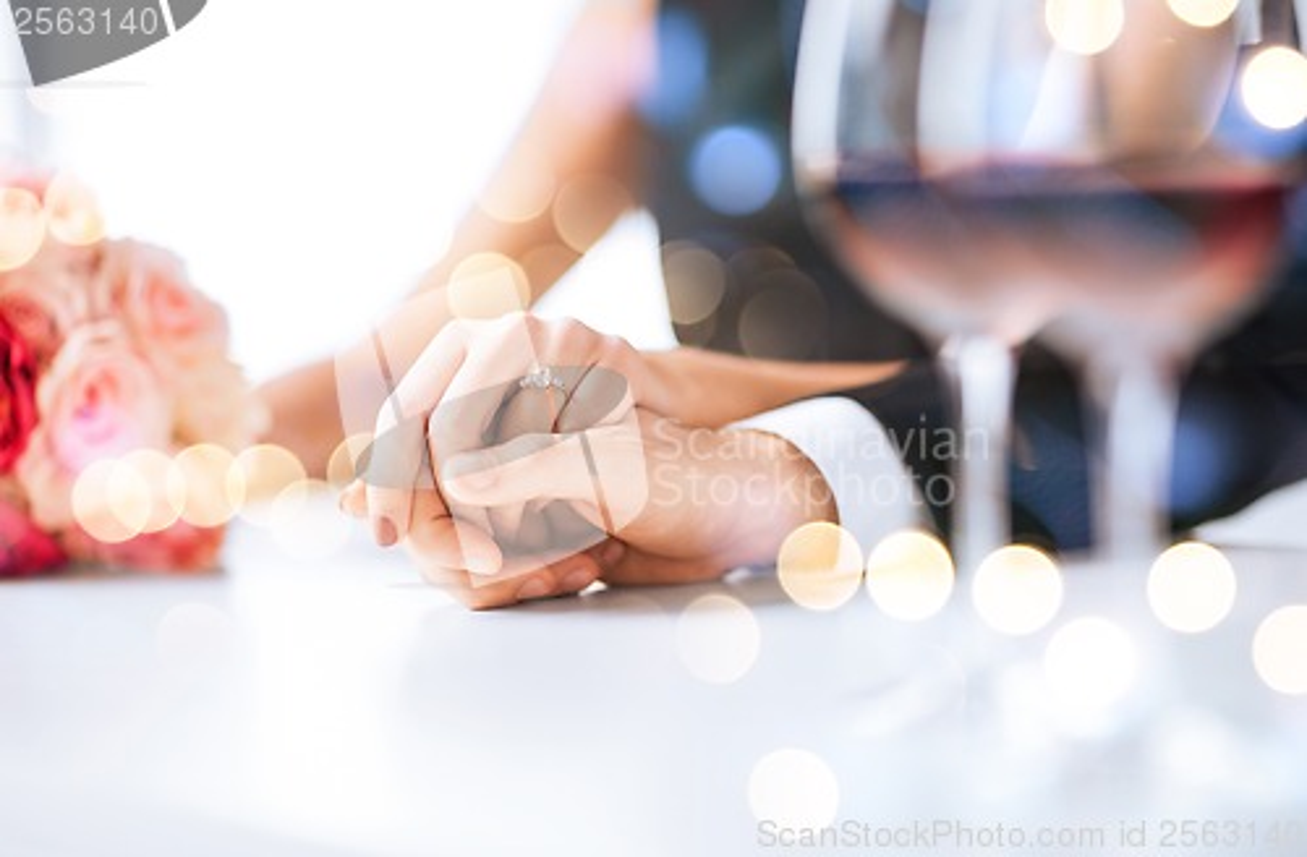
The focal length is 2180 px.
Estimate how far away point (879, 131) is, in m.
0.630
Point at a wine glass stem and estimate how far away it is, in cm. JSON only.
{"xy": [981, 442], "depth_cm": 64.0}
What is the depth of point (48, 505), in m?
0.832
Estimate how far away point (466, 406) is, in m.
0.738
